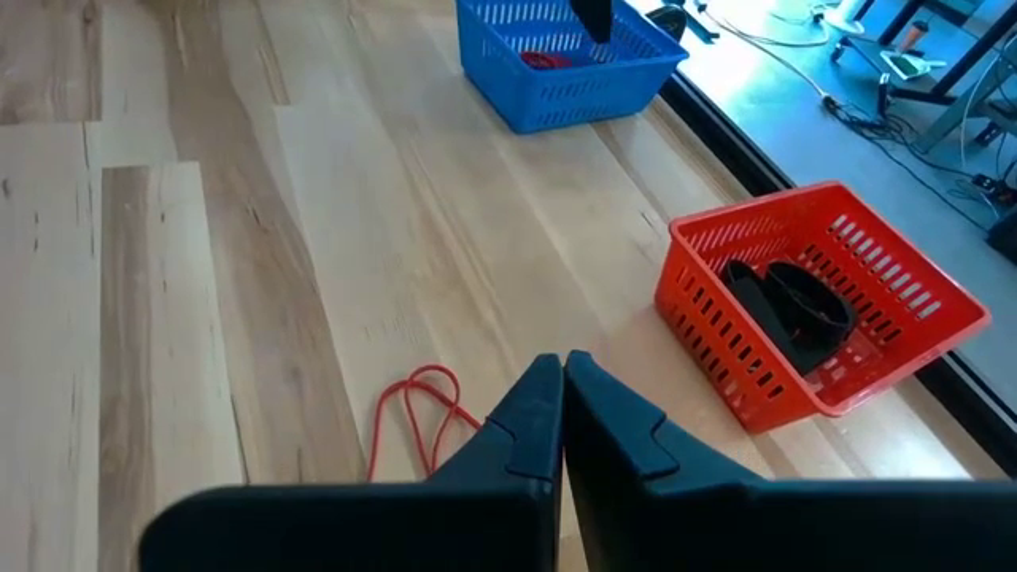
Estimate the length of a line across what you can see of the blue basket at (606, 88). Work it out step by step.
Physical span ≈ 15.6 cm
Edges: (464, 66), (674, 66)
Apparent span = 674 − 464 = 210 px
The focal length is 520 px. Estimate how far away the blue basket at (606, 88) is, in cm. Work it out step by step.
Distance = focal length × physical span / apparent span = 520 × 15.6 / 210 = 38.6 cm
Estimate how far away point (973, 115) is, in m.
2.491
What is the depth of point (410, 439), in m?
0.216
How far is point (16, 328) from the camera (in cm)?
20.6
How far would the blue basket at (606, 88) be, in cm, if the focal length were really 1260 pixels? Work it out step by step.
Distance = focal length × physical span / apparent span = 1260 × 15.6 / 210 = 93.6 cm
